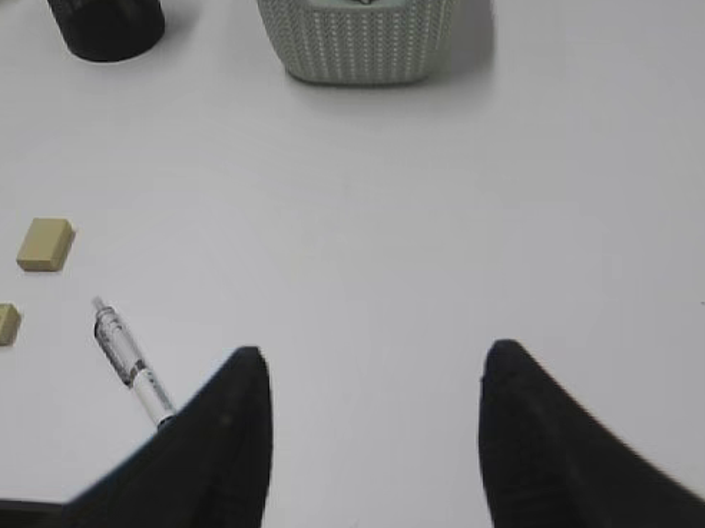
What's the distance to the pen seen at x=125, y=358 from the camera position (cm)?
Approx. 38.2 cm

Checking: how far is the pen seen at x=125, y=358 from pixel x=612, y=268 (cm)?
Approx. 27.9 cm

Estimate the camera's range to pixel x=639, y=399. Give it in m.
Approx. 0.360 m

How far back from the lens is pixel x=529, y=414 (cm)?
Approx. 9.3 cm

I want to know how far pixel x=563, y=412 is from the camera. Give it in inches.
Approx. 3.7 in

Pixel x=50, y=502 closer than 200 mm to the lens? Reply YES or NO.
NO

